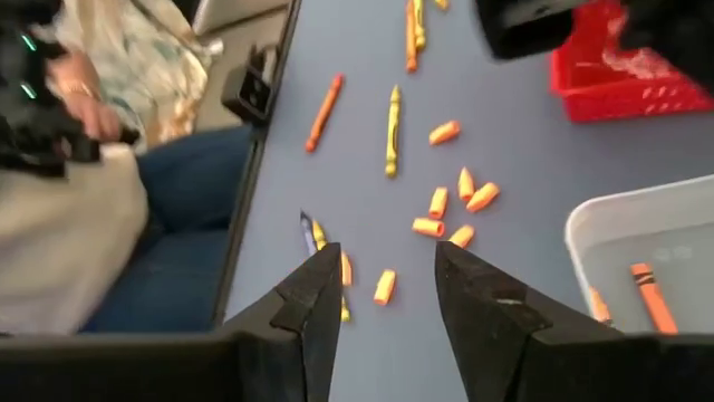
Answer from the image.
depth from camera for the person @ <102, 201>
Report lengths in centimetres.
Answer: I'd estimate 56.1 cm.
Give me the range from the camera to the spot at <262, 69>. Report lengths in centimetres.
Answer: 40.9 cm.
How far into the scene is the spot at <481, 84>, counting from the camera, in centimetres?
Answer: Close to 30.6 cm.
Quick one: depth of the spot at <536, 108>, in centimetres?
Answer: Close to 27.7 cm.
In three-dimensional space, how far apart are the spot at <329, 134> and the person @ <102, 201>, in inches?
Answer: Around 16.7 in, point to point.
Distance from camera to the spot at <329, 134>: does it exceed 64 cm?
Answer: no
